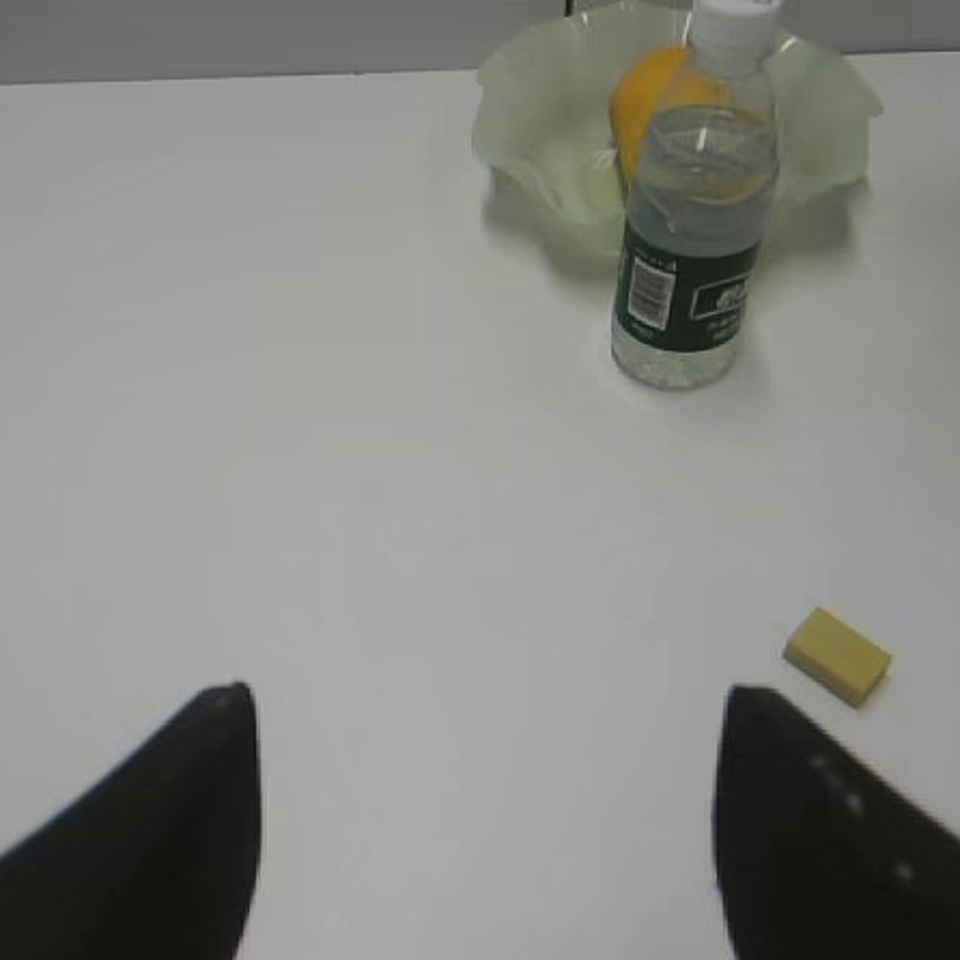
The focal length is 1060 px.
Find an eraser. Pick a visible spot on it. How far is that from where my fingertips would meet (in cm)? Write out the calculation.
Where the fingertips would meet: pixel (484, 792), depth ≈ 12.0 cm
Eraser: pixel (827, 646), depth ≈ 38.2 cm
Forward = object depth − fingertip depth = 38.2 − 12.0 = 26.2 cm
Right of the fingertips ≈ 12.9 cm
Down from the fingertips ≈ 2.4 cm
Total distance = √(forward² + right² + down²) = √(26.2² + 12.9² + 2.4²) = 29.3 cm
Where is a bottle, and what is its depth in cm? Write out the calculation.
Pixel: (702, 188)
Edge pixels: (636, 177), (769, 204)
Span in the image = √((769 − 636)² + (204 − 177)²) = 136 px
Actual span ≈ 5.4 cm
Distance from the camera = focal length × actual span / span in the image = 1060 × 5.4 / 136 = 42.1 cm
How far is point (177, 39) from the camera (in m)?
0.663
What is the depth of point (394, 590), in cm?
41.4
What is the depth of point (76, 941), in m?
0.071
